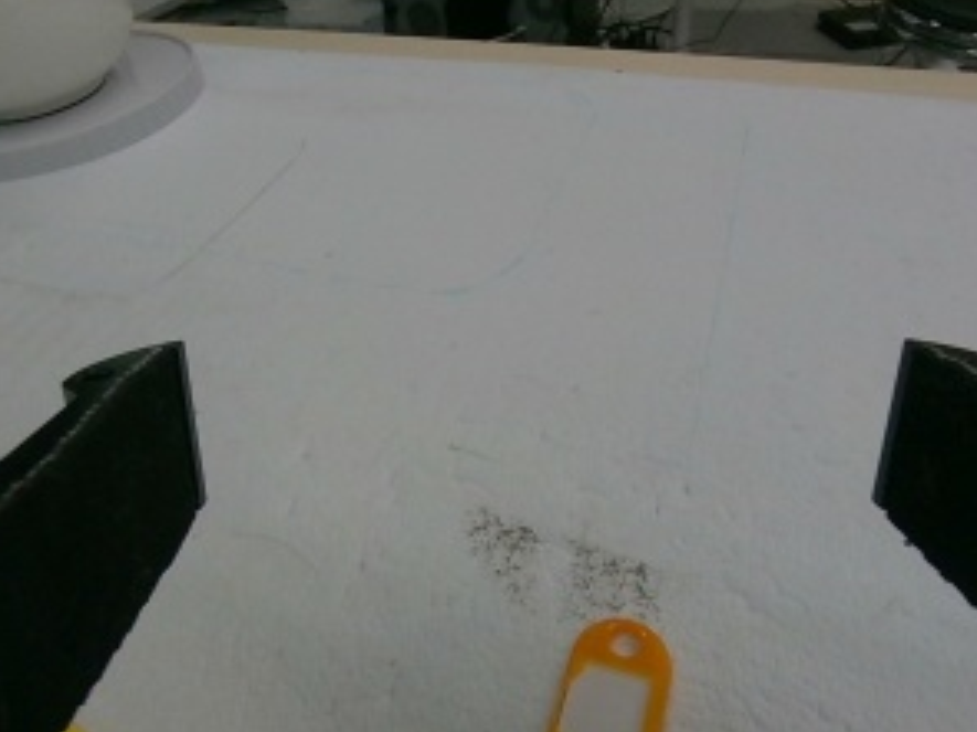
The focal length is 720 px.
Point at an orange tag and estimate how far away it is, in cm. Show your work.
Location: (614, 697)
Edge pixels: (564, 679), (670, 679)
Size in the image = 670 - 564 = 106 px
True size ~ 2.3 cm
Distance = focal length * true size / size in the image = 720 * 2.3 / 106 = 15.6 cm
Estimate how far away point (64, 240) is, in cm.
30.9
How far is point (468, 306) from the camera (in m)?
0.254
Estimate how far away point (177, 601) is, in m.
0.180
